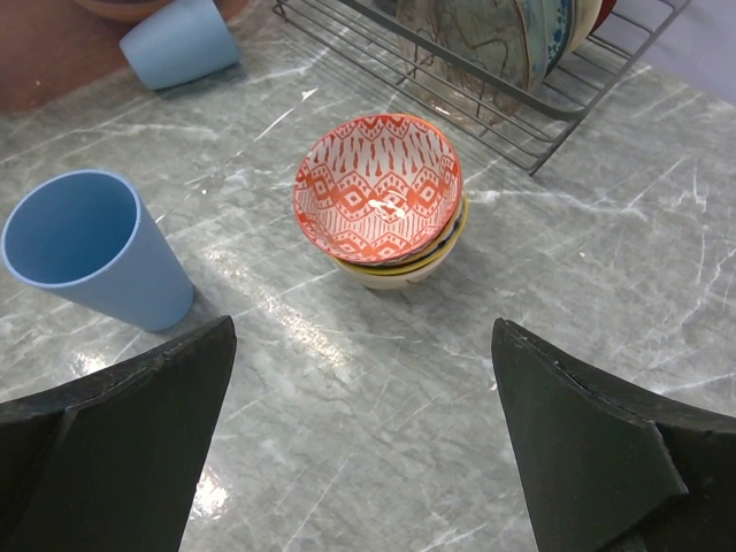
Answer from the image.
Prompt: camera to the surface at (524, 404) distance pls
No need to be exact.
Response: about 0.12 m

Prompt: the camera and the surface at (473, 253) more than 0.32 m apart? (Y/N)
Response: Y

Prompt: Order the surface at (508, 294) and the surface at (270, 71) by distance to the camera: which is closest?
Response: the surface at (508, 294)

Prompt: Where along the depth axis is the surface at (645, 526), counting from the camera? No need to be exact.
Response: about 0.07 m

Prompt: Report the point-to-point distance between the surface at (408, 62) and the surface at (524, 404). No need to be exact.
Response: about 0.43 m

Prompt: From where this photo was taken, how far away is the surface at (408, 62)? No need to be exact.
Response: about 0.47 m

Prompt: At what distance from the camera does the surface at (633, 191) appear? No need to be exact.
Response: about 0.45 m

